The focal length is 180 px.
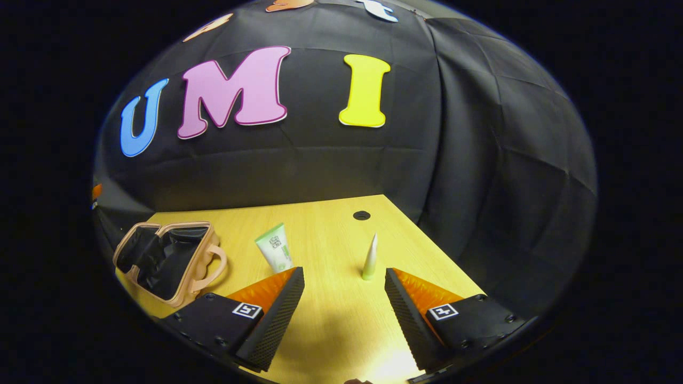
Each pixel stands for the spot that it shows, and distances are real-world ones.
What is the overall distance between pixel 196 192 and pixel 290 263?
19.92 inches

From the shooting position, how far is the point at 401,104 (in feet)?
1.60

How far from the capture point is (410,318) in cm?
6.8

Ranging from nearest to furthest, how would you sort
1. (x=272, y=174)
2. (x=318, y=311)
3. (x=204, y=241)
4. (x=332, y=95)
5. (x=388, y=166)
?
1. (x=318, y=311)
2. (x=204, y=241)
3. (x=332, y=95)
4. (x=272, y=174)
5. (x=388, y=166)

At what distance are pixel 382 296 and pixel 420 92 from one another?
2.367 ft

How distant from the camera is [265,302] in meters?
0.08

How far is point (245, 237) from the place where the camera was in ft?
1.37

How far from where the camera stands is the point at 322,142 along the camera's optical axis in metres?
0.49

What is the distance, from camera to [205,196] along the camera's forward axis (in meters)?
0.48

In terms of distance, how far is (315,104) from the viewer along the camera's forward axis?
0.42 metres

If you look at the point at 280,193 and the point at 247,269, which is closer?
the point at 247,269

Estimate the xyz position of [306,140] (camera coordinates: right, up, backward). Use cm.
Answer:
(-10.6, 19.1, -47.4)

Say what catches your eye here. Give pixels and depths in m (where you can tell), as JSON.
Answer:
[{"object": "white tube", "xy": [275, 253], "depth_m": 0.235}, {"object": "slim green tube", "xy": [369, 258], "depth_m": 0.262}, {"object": "pale wooden table", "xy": [331, 234], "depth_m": 0.445}, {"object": "open pink suitcase", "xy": [165, 258]}]

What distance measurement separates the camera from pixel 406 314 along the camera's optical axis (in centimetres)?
7.6

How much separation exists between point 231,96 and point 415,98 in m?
0.60

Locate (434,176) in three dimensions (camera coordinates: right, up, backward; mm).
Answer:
(402, 99, -667)

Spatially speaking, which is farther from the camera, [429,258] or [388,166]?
[388,166]

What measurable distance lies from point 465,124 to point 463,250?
0.62 m
